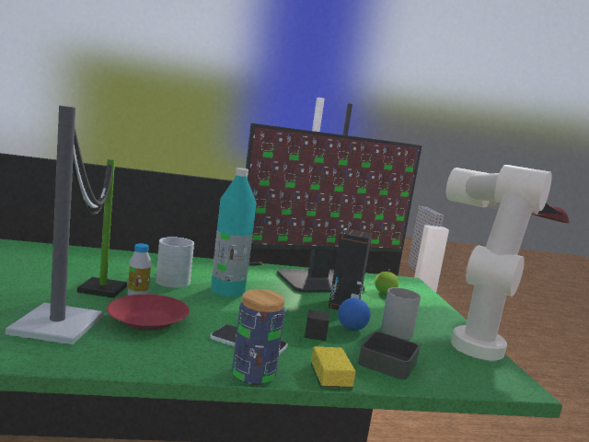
Find the distance between the mug at (174, 261) and the camera. I need it in meters. Roughly is fine. 1.2
Find the depth of the monitor at (327, 194). I need it in meters. Roughly is fine. 1.4
the depth at the ball at (353, 314)? I need it in meters. Roughly is fine. 1.1
Need to know if the sponge at (332, 368) is further from the camera than the surface at (491, 308). No.
I'd like the distance from the camera to the surface at (247, 202). I need it in meters. Roughly is fine. 1.2
What's the distance to the surface at (560, 434) from the camera position? I need it in meters. Roughly is fine. 2.3
Measured from the camera, is the surface at (245, 222) farther than the surface at (247, 312)? Yes.
Q: distance between the monitor at (327, 194) and the mug at (174, 261)? I need it in meters. Roughly is fine. 0.4
